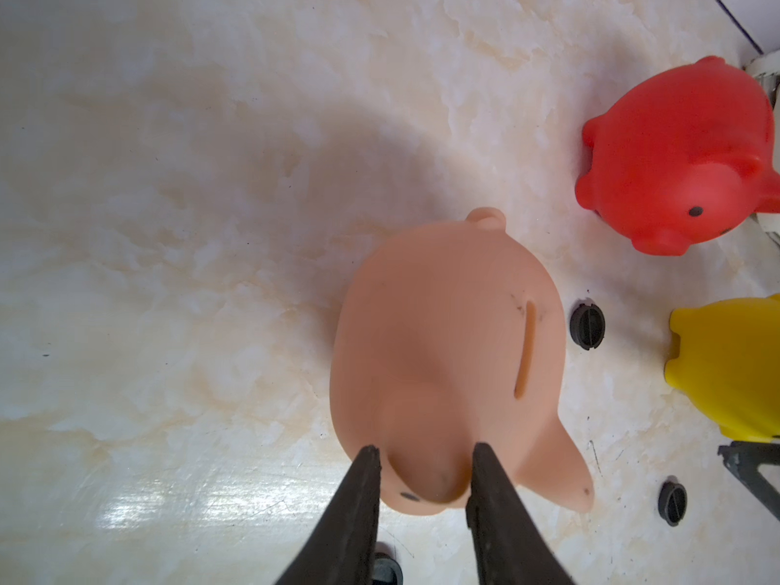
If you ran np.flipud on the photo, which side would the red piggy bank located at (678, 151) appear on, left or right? right
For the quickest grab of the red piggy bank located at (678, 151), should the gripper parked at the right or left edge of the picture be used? right
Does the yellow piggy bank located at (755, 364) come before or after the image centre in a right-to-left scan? before
